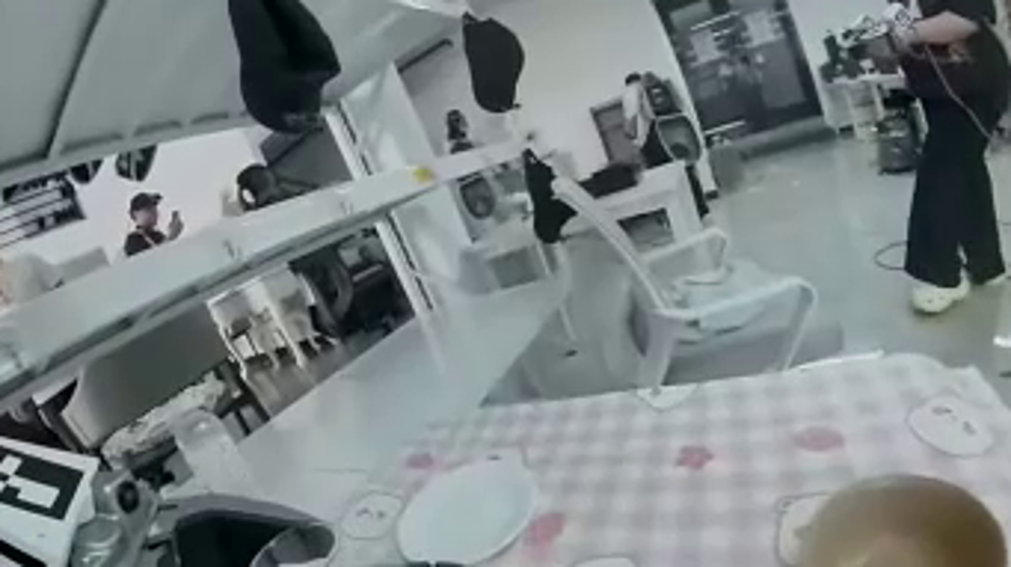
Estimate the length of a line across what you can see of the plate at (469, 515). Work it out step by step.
Actual size ≈ 15.4 cm
Opposite edges: (400, 540), (536, 490)
Size in pixels = √((536 − 400)² + (540 − 490)²) = 145 px
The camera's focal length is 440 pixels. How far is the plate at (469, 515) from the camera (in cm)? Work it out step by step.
Depth = focal length × actual size ÷ size in pixels = 440 × 15.4 ÷ 145 = 46.7 cm
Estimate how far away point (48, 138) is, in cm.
69.0
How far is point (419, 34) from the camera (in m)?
1.11
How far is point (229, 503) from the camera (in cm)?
25.7
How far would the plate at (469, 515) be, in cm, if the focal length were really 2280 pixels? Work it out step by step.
Depth = focal length × actual size ÷ size in pixels = 2280 × 15.4 ÷ 145 = 242.2 cm
